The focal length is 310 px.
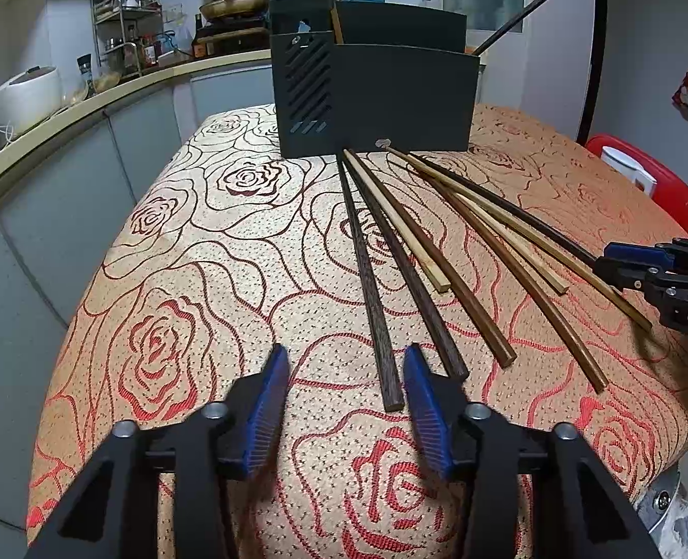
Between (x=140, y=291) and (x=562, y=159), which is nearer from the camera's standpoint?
(x=140, y=291)

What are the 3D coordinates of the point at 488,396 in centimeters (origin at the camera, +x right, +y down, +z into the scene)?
(6.0, 4.9, 11.4)

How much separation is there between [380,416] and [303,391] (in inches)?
1.27

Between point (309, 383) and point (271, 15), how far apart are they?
0.928 ft

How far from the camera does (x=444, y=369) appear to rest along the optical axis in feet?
0.41

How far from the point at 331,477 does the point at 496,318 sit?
0.11m

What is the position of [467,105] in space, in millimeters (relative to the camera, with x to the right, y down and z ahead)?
(130, -182, 274)

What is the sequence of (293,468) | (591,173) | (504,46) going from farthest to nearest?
(504,46), (591,173), (293,468)

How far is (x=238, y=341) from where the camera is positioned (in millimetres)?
136

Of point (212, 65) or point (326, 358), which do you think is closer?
point (326, 358)

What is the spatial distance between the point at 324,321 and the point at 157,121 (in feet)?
3.45

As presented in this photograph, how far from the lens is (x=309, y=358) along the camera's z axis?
130 millimetres

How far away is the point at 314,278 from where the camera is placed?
16.5cm

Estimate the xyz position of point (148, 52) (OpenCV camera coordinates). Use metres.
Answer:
(-0.874, -1.009, 0.903)

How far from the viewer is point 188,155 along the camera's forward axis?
1.061 ft

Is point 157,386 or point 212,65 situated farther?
point 212,65

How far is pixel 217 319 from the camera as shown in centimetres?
14.5

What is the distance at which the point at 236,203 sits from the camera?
22.8 centimetres

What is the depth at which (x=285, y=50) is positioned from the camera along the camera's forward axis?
215 millimetres

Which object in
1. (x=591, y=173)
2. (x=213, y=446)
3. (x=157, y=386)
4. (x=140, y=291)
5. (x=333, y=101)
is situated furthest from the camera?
(x=591, y=173)

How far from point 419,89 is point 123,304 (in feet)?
1.00

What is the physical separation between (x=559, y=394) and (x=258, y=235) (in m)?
0.19

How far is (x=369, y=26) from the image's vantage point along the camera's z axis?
0.24 m
